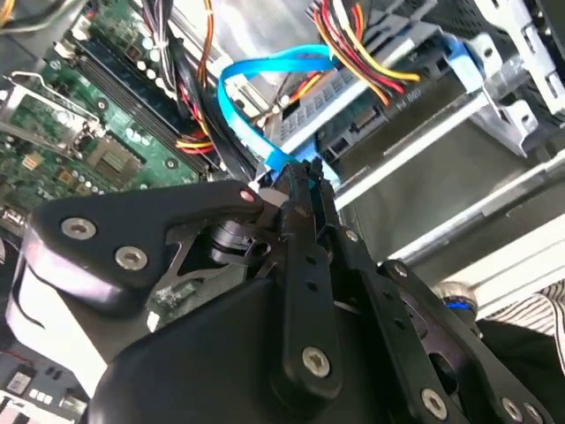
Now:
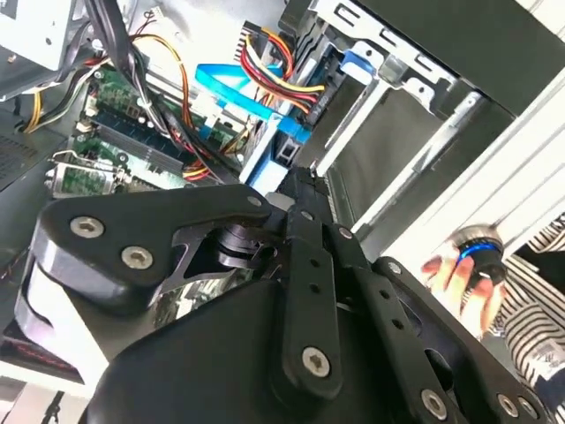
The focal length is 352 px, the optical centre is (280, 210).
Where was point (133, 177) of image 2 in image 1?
[108, 132]
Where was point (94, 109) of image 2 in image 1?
[86, 33]
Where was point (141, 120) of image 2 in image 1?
[141, 66]
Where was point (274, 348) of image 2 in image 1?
on the gripper
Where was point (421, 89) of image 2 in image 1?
[525, 118]
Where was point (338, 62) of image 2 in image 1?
[442, 53]
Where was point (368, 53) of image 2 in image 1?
[487, 52]
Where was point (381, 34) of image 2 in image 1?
[524, 29]
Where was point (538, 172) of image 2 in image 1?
[531, 244]
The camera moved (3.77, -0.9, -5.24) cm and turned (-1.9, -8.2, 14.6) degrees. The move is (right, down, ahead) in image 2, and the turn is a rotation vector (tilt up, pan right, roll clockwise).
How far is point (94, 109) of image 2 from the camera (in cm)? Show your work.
Same point in image 1: (86, 33)
Lens distortion: small
Corrected for the turn = (86, 33) rotated by (1.9, 8.2, -14.6) degrees = (108, 77)
Disparity in y = 77 - 109 = -32 px
Pixels from centre = 77 - 210 = -133 px
Depth = (focal length * move down - pixels from centre * move ahead) / disparity = (352 * (-0.9) - (-133) * (-5.24)) / (-32) = (-316.8 - 696.92) / (-32) = -1013.72 / (-32) = 31.7 cm
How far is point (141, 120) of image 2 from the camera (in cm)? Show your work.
Same point in image 1: (141, 66)
Lens distortion: small
Corrected for the turn = (141, 66) rotated by (1.9, 8.2, -14.6) degrees = (163, 92)
Disparity in y = 92 - 120 = -28 px
Pixels from centre = 92 - 210 = -118 px
Depth = (focal length * move down - pixels from centre * move ahead) / disparity = (352 * (-0.9) - (-118) * (-5.24)) / (-28) = (-316.8 - 618.32) / (-28) = -935.12 / (-28) = 33.4 cm
